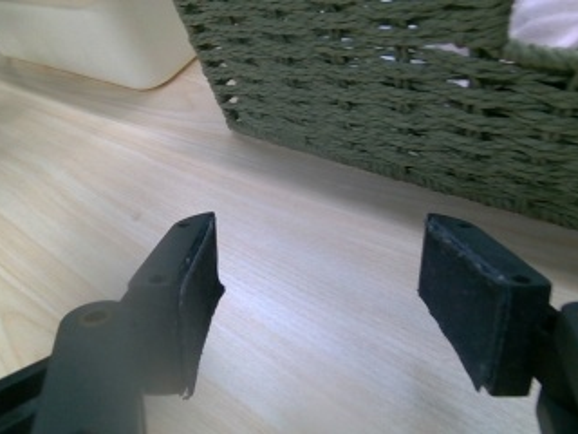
How far away from the viewer does the green woven basket seen at (447, 109) sit? No need to be exact.
=> 146 mm
what is distance between point (477, 395) and the green woven basket seen at (447, 109)
No need to be exact.
=> 100 mm
I'd like the distance from the camera to point (477, 395). No need to be exact.
=> 128 mm
